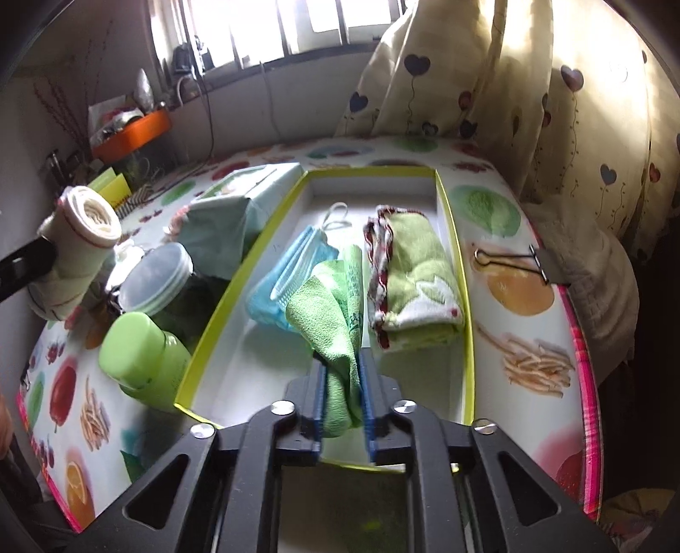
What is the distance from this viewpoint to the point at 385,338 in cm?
13.5

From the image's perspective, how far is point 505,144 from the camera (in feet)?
1.39

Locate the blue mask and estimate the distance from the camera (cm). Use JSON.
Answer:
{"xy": [288, 277], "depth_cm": 17.0}

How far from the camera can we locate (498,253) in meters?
0.20

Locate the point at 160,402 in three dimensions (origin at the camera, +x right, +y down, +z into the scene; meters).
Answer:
(-0.116, 0.073, 0.128)

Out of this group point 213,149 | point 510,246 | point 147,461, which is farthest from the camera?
point 213,149

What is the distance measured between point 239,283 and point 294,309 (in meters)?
0.08

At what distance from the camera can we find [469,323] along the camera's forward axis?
0.408 feet

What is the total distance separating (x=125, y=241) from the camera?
353 mm

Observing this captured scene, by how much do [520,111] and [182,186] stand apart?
0.75 m

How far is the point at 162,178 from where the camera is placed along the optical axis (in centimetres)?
59.8

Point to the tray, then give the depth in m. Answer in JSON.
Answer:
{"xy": [465, 298], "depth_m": 0.138}

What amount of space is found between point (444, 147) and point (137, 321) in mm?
497

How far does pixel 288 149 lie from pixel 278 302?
457 mm

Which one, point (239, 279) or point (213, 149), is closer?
point (239, 279)

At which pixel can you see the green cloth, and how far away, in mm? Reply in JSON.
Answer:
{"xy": [329, 314], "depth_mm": 122}

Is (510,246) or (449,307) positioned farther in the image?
(510,246)

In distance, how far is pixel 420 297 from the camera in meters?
0.14

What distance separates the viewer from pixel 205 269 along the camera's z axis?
19.8cm

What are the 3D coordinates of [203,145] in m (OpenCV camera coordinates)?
(-0.399, -0.421, 0.604)
